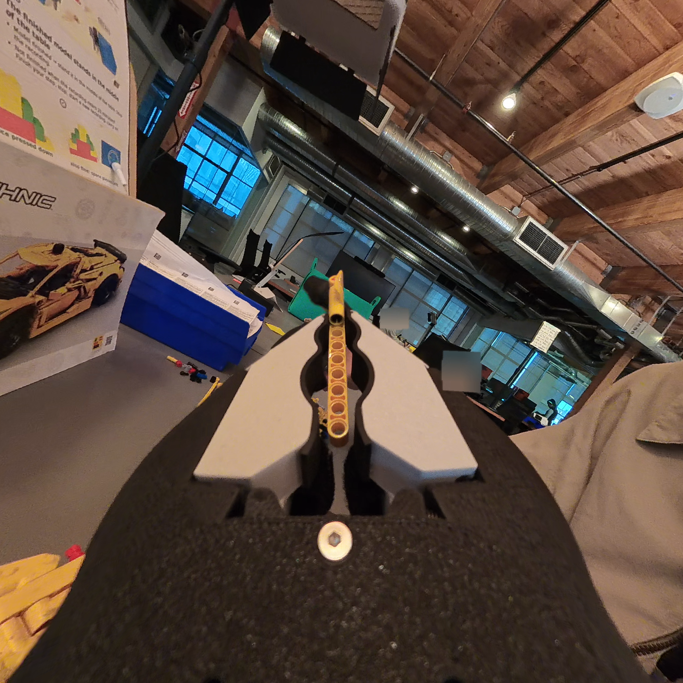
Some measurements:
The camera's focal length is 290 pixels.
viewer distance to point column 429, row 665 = 0.04 m
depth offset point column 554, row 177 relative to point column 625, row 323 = -0.54 m
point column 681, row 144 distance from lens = 2.39 m
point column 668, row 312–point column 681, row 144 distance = 2.68 m
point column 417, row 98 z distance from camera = 3.49 m
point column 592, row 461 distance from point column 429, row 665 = 0.45 m
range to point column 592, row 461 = 0.36 m
